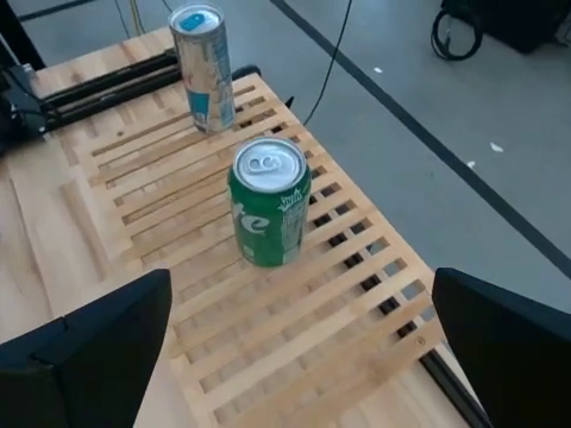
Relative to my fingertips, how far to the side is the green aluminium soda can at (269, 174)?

Left by 12 mm.

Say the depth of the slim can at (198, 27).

About 365 mm.

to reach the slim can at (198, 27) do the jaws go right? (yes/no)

No.

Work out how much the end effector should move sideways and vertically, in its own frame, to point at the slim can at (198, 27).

Left by 80 mm, up by 94 mm.

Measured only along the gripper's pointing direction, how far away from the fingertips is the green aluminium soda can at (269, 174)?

About 183 mm.

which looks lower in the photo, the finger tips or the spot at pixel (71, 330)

The spot at pixel (71, 330).

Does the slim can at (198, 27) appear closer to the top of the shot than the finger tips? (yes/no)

Yes.

